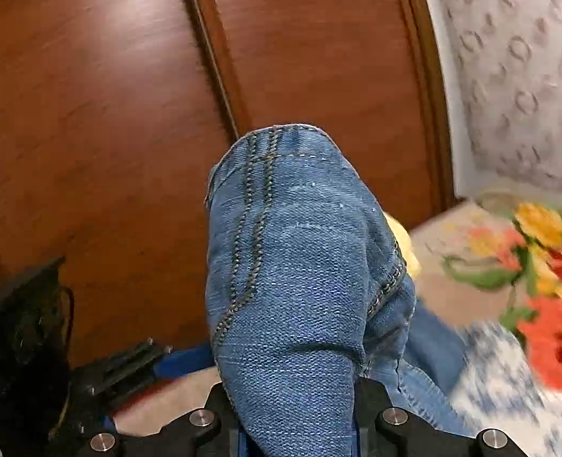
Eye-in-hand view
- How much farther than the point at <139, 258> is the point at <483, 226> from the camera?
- 11.0 inches
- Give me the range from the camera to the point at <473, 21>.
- 56.2 inches
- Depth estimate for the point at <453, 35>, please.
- 62.7 inches
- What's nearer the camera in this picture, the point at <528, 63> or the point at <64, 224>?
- The point at <64, 224>
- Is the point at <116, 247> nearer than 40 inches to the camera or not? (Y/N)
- Y
